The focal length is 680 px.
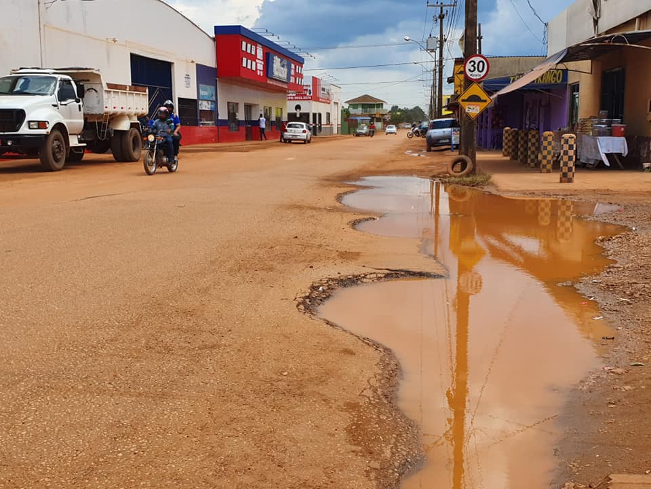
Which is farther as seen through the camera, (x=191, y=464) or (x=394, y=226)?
(x=394, y=226)

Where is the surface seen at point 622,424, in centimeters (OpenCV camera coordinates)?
(158, 96, 361)

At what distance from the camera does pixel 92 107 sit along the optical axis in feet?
63.0

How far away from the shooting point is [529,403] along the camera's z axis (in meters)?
3.96

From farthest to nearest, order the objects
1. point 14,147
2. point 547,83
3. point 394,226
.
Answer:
1. point 547,83
2. point 14,147
3. point 394,226

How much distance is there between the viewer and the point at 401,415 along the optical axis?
3756 millimetres

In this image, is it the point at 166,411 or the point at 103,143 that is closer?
the point at 166,411

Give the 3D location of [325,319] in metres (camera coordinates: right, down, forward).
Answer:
(0.00, 0.59, 5.35)

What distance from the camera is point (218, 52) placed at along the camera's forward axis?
45.1m

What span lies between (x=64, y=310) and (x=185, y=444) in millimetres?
2370

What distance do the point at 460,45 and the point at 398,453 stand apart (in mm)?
43280

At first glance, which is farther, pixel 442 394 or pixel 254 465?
pixel 442 394

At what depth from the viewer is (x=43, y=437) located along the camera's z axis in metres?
3.24

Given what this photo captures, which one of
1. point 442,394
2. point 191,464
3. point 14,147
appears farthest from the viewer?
point 14,147

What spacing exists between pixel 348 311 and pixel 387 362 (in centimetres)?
114

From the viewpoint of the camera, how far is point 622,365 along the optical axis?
4.46 m

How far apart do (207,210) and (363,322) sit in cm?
555

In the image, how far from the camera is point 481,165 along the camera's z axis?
22.3m

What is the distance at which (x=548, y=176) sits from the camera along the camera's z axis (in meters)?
17.5

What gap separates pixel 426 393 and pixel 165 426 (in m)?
1.57

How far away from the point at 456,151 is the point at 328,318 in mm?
26807

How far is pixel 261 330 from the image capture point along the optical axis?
4.92m

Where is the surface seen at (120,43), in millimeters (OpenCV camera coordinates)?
(-9653, -9429, 31859)
